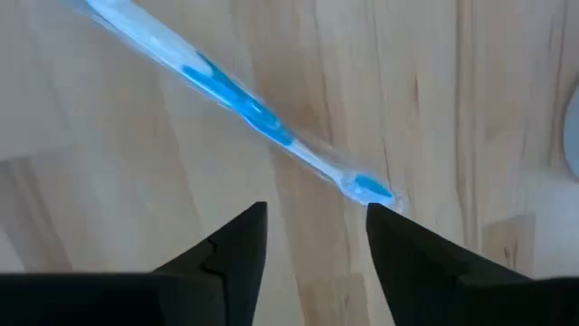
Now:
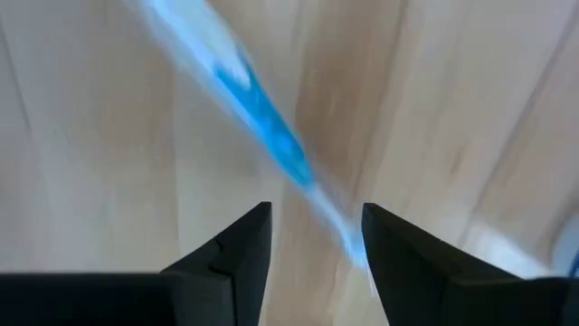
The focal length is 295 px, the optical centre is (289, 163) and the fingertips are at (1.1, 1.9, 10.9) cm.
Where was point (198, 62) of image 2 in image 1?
[172, 69]
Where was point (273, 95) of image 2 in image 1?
[231, 71]
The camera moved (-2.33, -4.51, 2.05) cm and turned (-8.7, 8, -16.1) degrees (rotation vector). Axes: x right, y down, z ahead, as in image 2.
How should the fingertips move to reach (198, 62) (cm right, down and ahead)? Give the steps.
In image 1: (172, 69)
Lens distortion: small
Without the rotation = (172, 69) rotated by (8.7, -8, 16.1) degrees = (154, -31)
Disparity in y = -31 - 62 = -93 px
Pixels from centre = -31 - 163 = -194 px
Depth = (focal length * move down - pixels from centre * move ahead) / disparity = (295 * (-4.51) - (-194) * 2.05) / (-93) = (-1330.45 - (-397.7)) / (-93) = -932.75 / (-93) = 10.0 cm
Right of the camera = (x - centre x) * depth / focal length = (198 - 289) * 10.0 / 295 = -3.1 cm
Down from the camera = (y - centre y) * depth / focal length = (62 - 163) * 10.0 / 295 = -3.4 cm
Offset = (right, down, depth) - fingertips = (-3.1, -3.4, 10.0) - (1.1, 1.9, 10.9) = (-4.2, -5.3, -0.9) cm
Would the fingertips close on that exact spot? no
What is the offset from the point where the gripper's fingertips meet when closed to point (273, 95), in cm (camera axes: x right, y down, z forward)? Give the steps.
In image 1: (231, 71)
Lens distortion: small
Without the rotation = (231, 71) rotated by (8.7, -8, 16.1) degrees = (220, -5)
Disparity in y = -5 - 95 = -100 px
Pixels from centre = -5 - 163 = -168 px
Depth = (focal length * move down - pixels from centre * move ahead) / disparity = (295 * (-4.51) - (-168) * 2.05) / (-100) = (-1330.45 - (-344.4)) / (-100) = -986.05 / (-100) = 9.9 cm
Right of the camera = (x - centre x) * depth / focal length = (273 - 289) * 9.9 / 295 = -0.5 cm
Down from the camera = (y - centre y) * depth / focal length = (95 - 163) * 9.9 / 295 = -2.3 cm
Offset = (right, down, depth) - fingertips = (-0.5, -2.3, 9.9) - (1.1, 1.9, 10.9) = (-1.6, -4.2, -1.0) cm
Would the fingertips close on that exact spot? no
